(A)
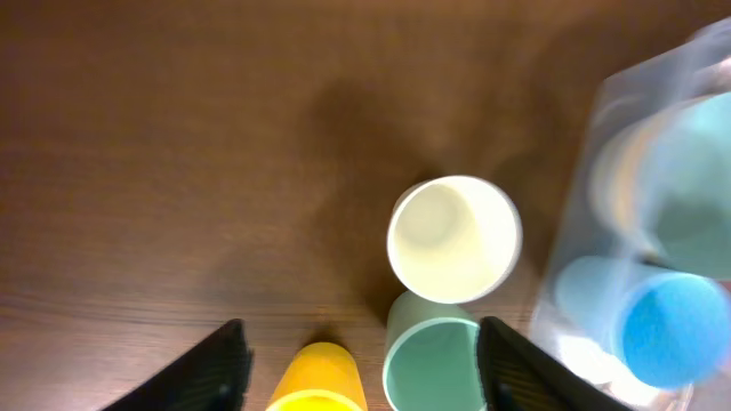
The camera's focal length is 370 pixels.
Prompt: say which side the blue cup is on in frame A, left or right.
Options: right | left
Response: right

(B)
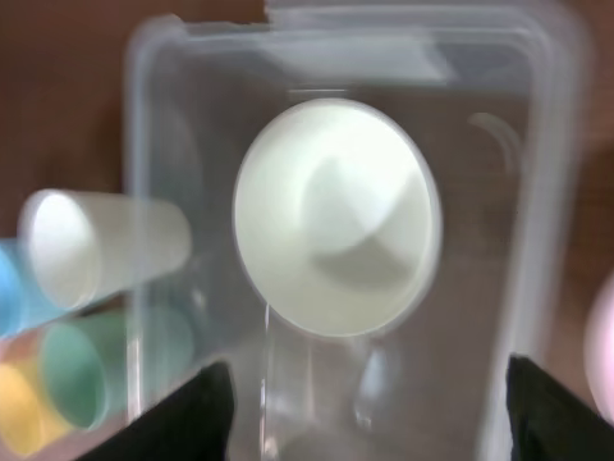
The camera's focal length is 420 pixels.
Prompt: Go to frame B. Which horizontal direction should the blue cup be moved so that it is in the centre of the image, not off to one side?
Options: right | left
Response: right

